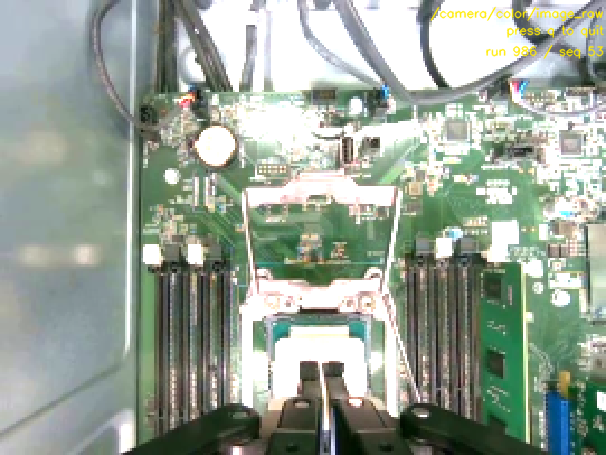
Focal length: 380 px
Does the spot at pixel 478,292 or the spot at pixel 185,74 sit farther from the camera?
The spot at pixel 185,74.

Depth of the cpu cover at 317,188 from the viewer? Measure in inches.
7.1 inches.

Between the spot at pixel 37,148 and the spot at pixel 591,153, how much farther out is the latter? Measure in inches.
2.7 inches.

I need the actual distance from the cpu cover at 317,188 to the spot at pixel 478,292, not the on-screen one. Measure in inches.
3.6 inches.

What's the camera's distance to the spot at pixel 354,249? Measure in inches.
7.4 inches.

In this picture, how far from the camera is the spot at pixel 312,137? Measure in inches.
7.6 inches.

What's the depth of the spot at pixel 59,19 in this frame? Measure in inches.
5.2 inches.

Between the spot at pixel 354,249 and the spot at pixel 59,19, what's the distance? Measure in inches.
6.0 inches.

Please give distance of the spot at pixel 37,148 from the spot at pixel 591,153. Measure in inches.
9.6 inches.

